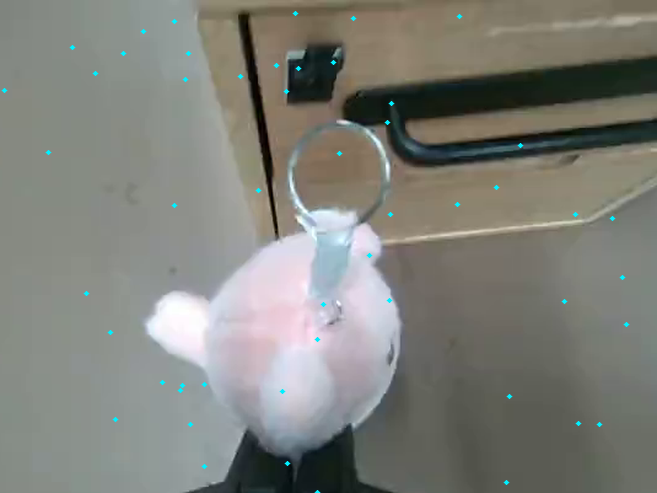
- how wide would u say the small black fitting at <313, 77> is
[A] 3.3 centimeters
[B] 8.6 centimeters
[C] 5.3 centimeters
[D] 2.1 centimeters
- [D] 2.1 centimeters
